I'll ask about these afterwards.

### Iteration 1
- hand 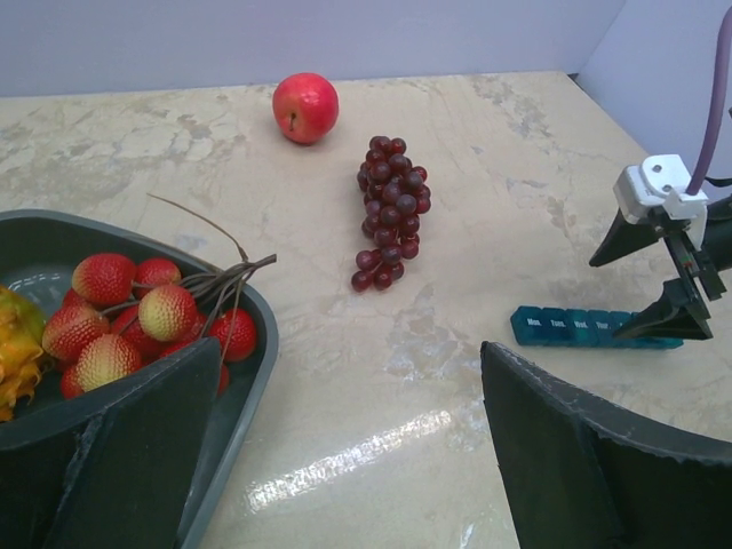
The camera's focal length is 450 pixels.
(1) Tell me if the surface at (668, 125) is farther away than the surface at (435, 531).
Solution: yes
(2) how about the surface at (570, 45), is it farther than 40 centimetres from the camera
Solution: yes
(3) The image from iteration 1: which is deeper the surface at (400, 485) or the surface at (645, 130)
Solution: the surface at (645, 130)
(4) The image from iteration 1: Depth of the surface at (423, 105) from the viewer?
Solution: 67.4 centimetres

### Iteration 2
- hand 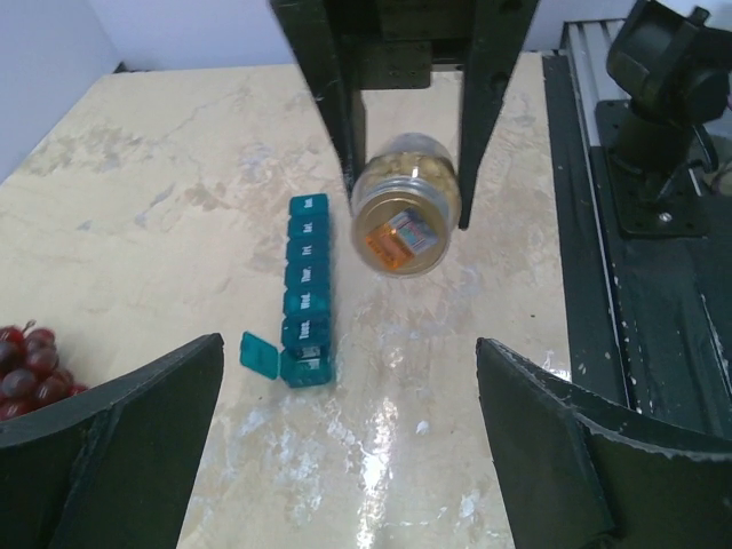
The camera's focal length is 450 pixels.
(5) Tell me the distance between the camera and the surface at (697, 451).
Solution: 6.2 centimetres
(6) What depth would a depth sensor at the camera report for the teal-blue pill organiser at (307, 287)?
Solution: 38.9 centimetres
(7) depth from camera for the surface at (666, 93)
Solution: 34.0 centimetres
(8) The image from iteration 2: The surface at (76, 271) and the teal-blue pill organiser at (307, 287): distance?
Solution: 27.6 centimetres
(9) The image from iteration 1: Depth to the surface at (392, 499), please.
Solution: 34.8 centimetres
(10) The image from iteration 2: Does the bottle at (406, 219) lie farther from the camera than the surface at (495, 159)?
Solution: no
